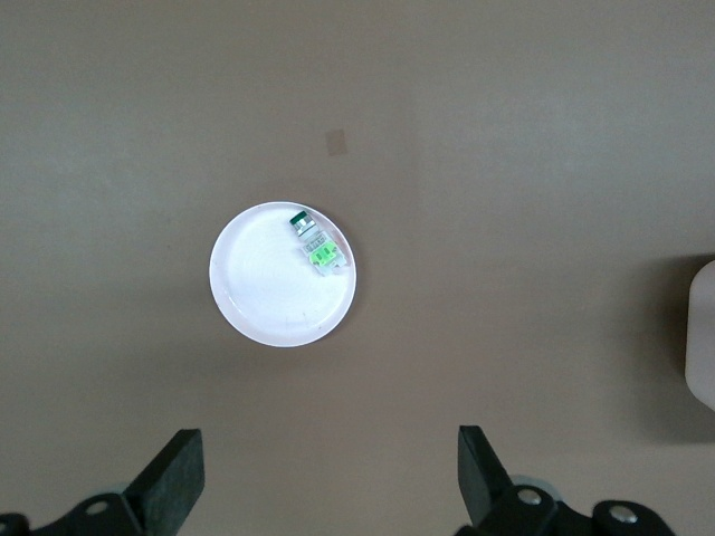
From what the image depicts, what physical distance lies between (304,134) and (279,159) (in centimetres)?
4.3

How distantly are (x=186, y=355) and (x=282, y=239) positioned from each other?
0.21m

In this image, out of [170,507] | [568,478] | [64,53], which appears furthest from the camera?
[568,478]

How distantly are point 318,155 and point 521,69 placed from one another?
0.26 meters

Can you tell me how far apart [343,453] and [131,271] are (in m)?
0.38

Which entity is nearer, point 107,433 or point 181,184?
point 181,184

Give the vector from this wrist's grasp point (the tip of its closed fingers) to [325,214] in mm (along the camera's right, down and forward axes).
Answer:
(-34, -136, 385)

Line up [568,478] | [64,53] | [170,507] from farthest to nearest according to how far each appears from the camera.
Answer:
[568,478] → [64,53] → [170,507]

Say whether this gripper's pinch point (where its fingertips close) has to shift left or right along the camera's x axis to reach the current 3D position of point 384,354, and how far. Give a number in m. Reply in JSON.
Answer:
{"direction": "right", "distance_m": 0.042}

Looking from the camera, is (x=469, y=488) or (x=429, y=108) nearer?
(x=469, y=488)

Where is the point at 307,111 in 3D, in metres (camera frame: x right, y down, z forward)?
(-0.065, -0.199, 0.530)

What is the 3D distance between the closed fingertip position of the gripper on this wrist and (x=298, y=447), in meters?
0.47

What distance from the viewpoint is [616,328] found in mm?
562

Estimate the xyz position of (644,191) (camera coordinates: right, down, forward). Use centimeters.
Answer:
(35.2, -10.1, 53.4)

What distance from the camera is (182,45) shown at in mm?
520

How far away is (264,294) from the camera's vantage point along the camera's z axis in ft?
1.85

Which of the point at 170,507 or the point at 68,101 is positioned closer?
the point at 170,507

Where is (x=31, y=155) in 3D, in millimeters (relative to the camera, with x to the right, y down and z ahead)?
(-417, -149, 544)

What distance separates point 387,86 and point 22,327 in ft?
1.89

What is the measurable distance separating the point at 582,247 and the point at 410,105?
280 millimetres

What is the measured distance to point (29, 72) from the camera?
52.9 centimetres

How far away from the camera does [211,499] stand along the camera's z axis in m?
0.61

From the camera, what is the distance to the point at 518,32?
50.9 centimetres

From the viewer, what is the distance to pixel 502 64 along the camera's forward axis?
0.52 meters

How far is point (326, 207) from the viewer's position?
548 mm

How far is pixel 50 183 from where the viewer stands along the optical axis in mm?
549

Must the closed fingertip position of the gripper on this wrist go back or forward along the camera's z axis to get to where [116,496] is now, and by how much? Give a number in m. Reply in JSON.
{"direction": "back", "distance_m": 0.056}
